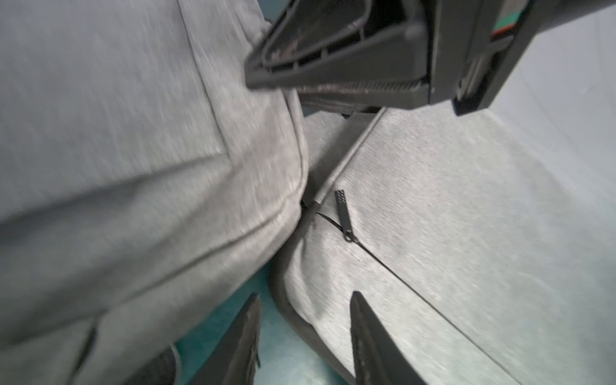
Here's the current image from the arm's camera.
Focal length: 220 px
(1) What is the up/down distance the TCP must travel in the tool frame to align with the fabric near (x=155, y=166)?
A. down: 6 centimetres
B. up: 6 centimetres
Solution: B.
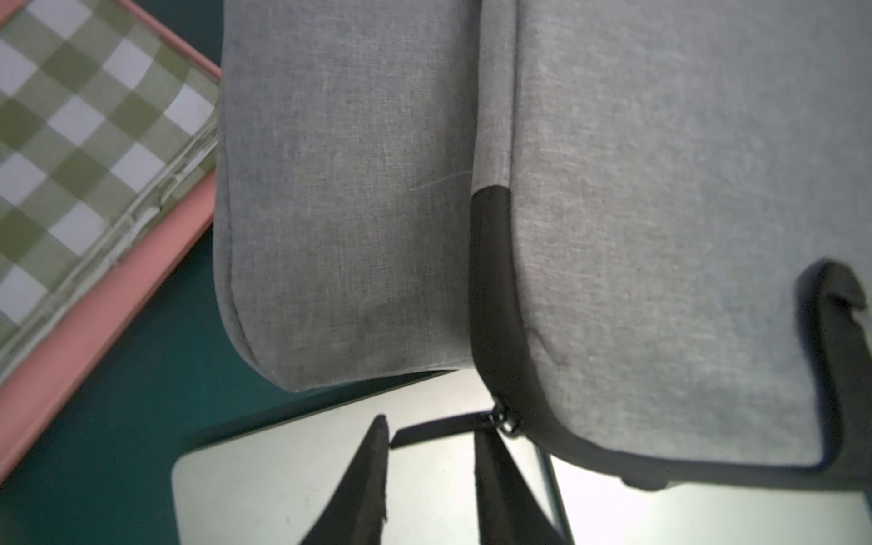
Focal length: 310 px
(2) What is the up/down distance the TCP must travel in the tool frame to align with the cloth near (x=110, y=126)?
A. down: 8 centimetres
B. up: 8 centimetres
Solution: B.
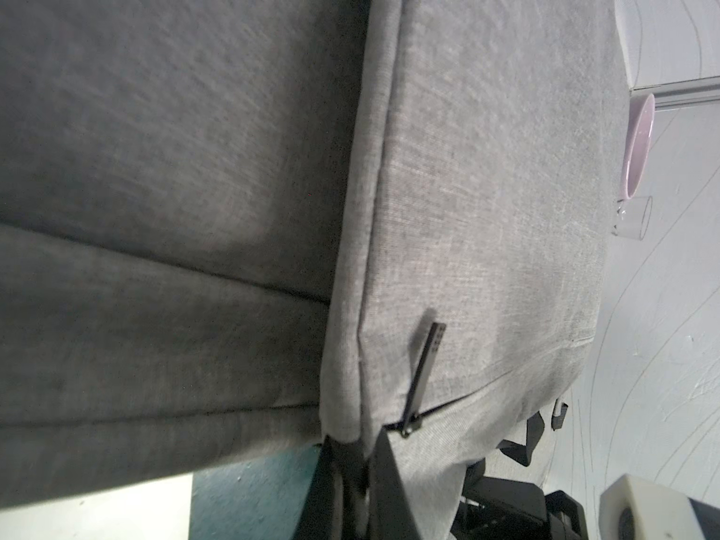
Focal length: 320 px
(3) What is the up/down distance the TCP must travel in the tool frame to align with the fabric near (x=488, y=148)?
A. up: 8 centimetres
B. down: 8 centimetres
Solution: A.
